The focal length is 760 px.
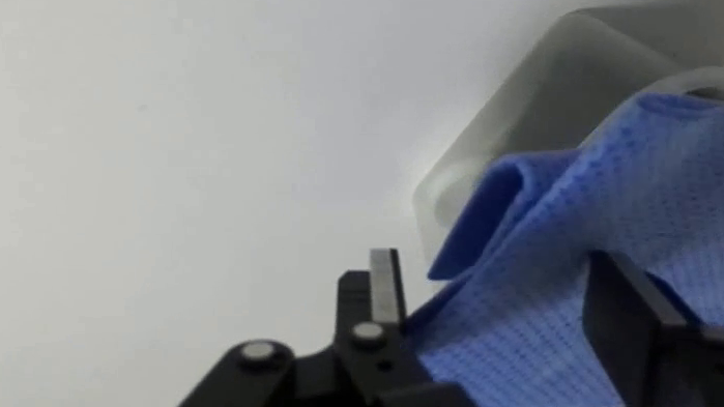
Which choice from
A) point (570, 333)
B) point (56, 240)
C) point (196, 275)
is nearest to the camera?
point (570, 333)

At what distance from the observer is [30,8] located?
0.176 meters

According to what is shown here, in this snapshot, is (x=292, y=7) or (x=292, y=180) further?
(x=292, y=180)

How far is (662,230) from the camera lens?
174 mm

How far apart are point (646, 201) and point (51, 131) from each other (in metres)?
0.150

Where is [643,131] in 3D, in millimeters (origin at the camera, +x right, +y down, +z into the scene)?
(58, -15, 155)

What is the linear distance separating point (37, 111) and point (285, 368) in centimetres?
11.9

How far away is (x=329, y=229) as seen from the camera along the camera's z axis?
0.266 m

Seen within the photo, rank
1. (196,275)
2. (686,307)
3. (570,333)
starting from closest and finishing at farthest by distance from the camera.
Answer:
(686,307)
(570,333)
(196,275)

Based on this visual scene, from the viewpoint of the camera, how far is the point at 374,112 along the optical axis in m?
0.234

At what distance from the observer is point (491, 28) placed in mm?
227

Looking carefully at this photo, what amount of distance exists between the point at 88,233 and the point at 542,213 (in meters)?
0.141

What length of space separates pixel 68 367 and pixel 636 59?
0.225m

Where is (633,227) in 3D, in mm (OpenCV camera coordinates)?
(61, 5, 170)

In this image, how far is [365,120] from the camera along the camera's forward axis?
0.236 meters

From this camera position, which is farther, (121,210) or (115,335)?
(115,335)

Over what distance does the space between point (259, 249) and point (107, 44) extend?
94 millimetres

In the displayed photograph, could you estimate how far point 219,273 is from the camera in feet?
0.861

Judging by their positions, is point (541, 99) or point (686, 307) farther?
point (541, 99)

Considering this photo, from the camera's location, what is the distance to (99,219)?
227 mm

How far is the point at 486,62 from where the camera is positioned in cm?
23.5

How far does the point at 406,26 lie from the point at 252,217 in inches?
3.17

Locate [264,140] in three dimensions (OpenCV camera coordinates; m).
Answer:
(-0.029, -0.019, 0.227)
